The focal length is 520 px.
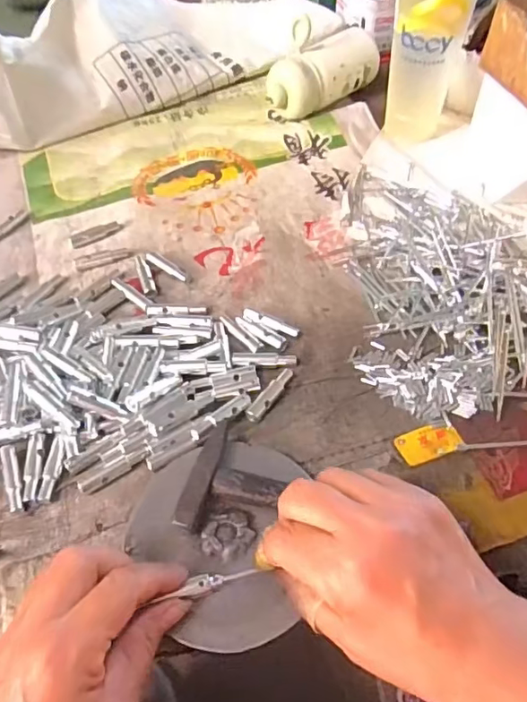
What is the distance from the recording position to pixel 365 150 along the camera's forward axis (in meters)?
0.601

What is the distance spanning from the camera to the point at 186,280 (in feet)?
1.591

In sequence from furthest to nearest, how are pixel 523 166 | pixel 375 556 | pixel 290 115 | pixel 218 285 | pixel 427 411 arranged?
pixel 290 115, pixel 523 166, pixel 218 285, pixel 427 411, pixel 375 556

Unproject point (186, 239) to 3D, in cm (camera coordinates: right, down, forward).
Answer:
(-7.7, -11.2, 52.3)

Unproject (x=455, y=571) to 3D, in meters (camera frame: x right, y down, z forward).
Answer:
(0.089, 0.103, 0.243)

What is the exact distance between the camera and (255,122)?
0.646 meters

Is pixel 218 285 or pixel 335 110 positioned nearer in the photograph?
pixel 218 285

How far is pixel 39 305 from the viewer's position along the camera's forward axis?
1.519 feet

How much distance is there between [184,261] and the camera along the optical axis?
0.502 meters

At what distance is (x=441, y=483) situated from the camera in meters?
0.354

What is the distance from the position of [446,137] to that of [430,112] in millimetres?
38

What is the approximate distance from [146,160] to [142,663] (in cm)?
51.2

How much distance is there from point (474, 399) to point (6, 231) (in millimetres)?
473

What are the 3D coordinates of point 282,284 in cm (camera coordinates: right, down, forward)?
(1.8, -6.2, 48.0)

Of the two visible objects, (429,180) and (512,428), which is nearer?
(512,428)

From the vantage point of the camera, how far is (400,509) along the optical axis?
0.257 metres

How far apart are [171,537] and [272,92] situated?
518mm

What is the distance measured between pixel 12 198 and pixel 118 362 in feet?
0.962

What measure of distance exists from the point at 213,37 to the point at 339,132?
25.9cm

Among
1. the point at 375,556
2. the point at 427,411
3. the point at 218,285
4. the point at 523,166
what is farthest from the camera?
the point at 523,166

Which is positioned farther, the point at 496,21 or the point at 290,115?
the point at 290,115

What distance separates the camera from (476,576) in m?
0.247

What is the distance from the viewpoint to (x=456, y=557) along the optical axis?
249 millimetres
